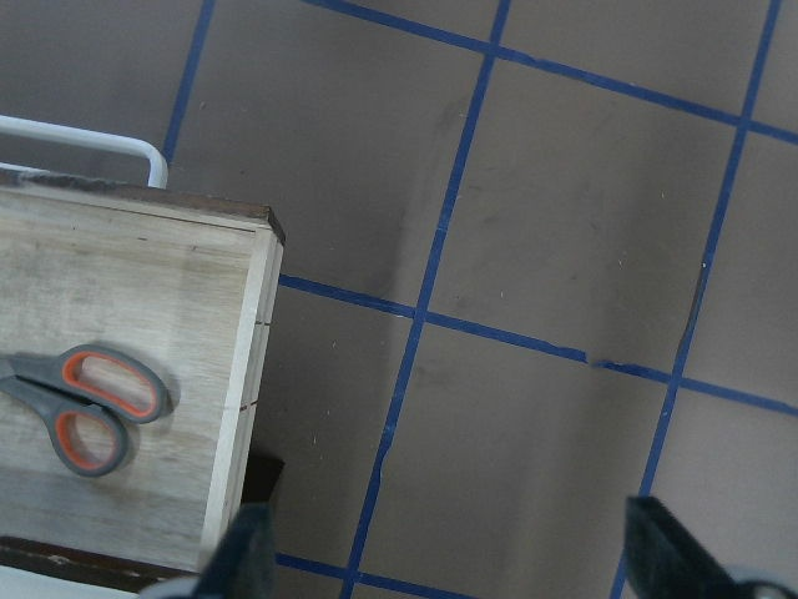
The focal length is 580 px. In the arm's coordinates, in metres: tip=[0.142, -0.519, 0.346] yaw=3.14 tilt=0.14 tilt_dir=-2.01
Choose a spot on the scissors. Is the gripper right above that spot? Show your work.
Scissors: at (79, 389)
Going straight down, the gripper lands at: (396, 377)
Error right in the image ~ -0.207 m
Error up in the image ~ 0.012 m (measured parallel to the ground, though from here the point appears below the landing spot)
Image right, in the arm's axes = (cos(yaw), sin(yaw)) = (cos(3.14), sin(3.14)) = (-1.000, 0.002)
Image up, in the arm's axes = (-sin(yaw), cos(yaw)) = (-0.002, -1.000)
Move = error right * image right + error up * image up = -0.207 * (-1.000, 0.002) + 0.012 * (-0.002, -1.000) = (0.207, -0.012) m
Goal = tip + move = (0.142, -0.519) + (0.207, -0.012) = (0.349, -0.531) m
Length of the move = sqrt(0.207**2 + (-0.012)**2) = 0.207 m
Lined up (within 0.02 m)? 0.207 >= 0.02, so no
